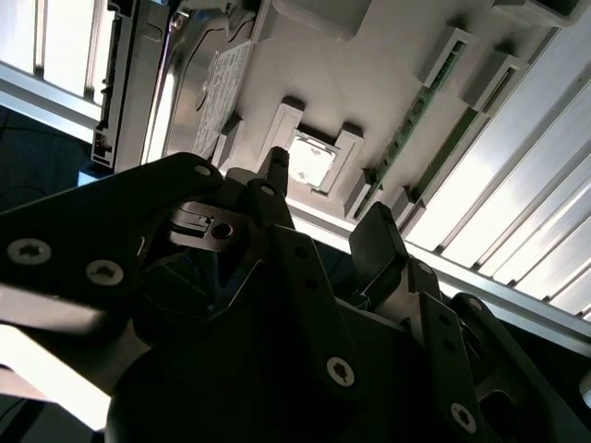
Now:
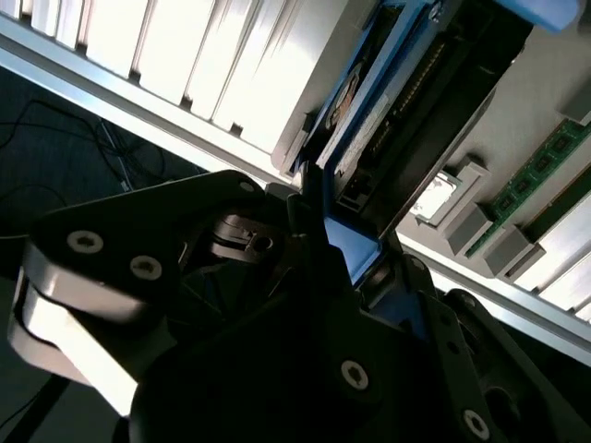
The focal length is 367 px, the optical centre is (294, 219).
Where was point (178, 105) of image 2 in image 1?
[83, 96]
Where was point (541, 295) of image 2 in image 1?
[444, 254]
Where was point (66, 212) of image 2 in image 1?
on the gripper
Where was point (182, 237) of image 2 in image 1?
on the gripper
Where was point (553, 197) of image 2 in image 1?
[431, 159]
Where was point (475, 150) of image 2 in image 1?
[351, 119]
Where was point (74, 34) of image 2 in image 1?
out of view
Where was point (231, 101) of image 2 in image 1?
hidden
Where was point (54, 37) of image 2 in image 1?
out of view
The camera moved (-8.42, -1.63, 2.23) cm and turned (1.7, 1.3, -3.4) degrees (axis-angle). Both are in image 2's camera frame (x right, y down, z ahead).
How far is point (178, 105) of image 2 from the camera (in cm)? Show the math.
Match in image 1: (83, 96)
Lens distortion: small
Without the rotation = (83, 96) rotated by (-1.7, -1.3, 3.4) degrees = (81, 94)
Shift in x = 81 - 178 = -97 px
Pixels from centre = 81 - 294 = -213 px
Depth = (focal length * move right - pixels from centre * move ahead) / shift = (367 * (-8.42) - (-213) * 2.23) / (-97) = (-3090.14 - (-474.99)) / (-97) = -2615.15 / (-97) = 27.0 cm
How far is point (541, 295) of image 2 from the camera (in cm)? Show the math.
Match in image 1: (444, 254)
Lens distortion: small
Without the rotation = (444, 254) rotated by (-1.7, -1.3, 3.4) degrees = (432, 273)
Shift in x = 432 - 541 = -109 px
Pixels from centre = 432 - 294 = 138 px
Depth = (focal length * move right - pixels from centre * move ahead) / shift = (367 * (-8.42) - 138 * 2.23) / (-109) = (-3090.14 - 307.74) / (-109) = -3397.88 / (-109) = 31.2 cm
